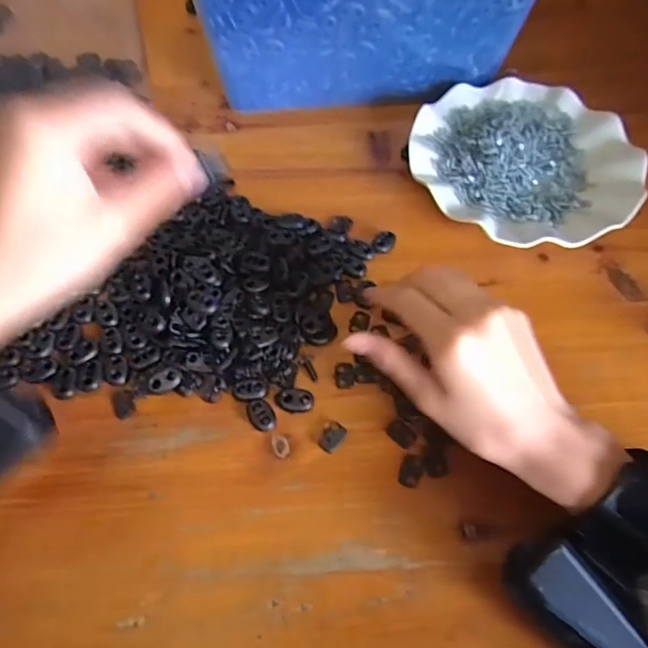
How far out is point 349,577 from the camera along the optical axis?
26.8cm

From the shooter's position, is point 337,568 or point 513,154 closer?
point 337,568

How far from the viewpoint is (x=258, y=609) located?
261 mm

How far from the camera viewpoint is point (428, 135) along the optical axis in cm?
43.0

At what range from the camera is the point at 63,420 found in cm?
30.7

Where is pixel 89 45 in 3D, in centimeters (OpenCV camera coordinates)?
(-25.9, -30.8, 55.2)

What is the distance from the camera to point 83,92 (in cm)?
21.4

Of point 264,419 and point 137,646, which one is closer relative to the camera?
point 137,646

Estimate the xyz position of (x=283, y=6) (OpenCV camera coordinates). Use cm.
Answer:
(-3.1, -24.2, 38.0)

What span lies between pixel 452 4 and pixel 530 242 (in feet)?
0.655

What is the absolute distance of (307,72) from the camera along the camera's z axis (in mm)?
436

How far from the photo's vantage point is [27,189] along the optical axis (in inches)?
7.85

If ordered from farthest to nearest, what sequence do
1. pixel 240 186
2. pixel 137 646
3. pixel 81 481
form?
1. pixel 240 186
2. pixel 81 481
3. pixel 137 646

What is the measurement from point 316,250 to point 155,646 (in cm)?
26.0

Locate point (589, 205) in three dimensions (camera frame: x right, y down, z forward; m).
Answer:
(0.208, -0.093, 0.390)

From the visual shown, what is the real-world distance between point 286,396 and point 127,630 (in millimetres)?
146

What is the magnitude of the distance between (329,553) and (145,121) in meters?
0.240

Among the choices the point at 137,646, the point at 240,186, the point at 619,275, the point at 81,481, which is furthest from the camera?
the point at 240,186

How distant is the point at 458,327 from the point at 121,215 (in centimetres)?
16.7

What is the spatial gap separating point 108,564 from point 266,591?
3.40 inches

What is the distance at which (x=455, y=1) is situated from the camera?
390mm

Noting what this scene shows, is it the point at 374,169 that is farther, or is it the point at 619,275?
the point at 374,169

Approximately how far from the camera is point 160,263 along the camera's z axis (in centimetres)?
36.2
